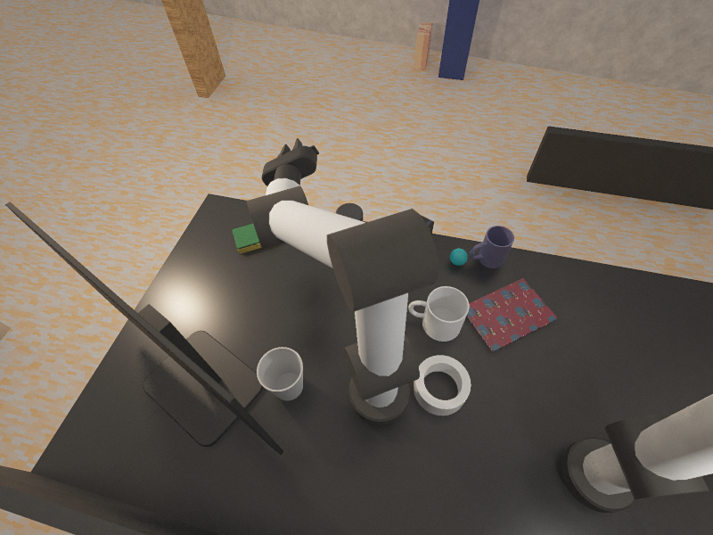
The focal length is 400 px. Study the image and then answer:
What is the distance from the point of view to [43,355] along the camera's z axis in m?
1.621

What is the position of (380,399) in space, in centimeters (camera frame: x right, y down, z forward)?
(4.4, 24.3, 74.4)

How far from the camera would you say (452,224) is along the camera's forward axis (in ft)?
6.400

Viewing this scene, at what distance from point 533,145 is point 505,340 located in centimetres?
173.8

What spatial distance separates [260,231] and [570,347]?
2.319ft

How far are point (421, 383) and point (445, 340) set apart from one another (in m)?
0.137

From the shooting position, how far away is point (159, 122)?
247.3cm

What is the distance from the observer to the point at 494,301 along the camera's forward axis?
3.099ft

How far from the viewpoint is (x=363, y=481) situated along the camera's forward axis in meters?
0.750

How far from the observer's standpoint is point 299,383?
0.788 m

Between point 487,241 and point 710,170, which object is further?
point 710,170

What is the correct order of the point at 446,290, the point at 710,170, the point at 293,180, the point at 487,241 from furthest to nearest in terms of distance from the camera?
the point at 710,170
the point at 487,241
the point at 446,290
the point at 293,180

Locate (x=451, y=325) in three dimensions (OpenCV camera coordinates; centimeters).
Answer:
(19.7, 11.9, 83.6)

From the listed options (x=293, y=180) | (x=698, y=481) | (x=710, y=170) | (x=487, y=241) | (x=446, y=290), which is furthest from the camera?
(x=710, y=170)

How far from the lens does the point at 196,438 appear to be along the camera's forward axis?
2.597ft

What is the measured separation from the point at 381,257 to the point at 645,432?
0.464 meters

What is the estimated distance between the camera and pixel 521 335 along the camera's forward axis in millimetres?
894

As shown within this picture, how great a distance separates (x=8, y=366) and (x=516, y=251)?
1.926 m

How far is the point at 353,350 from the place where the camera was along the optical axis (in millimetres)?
669

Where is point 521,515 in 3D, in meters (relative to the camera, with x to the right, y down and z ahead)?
(0.292, 0.439, 0.712)

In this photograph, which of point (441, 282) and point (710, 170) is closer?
point (441, 282)

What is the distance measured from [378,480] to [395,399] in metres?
0.148
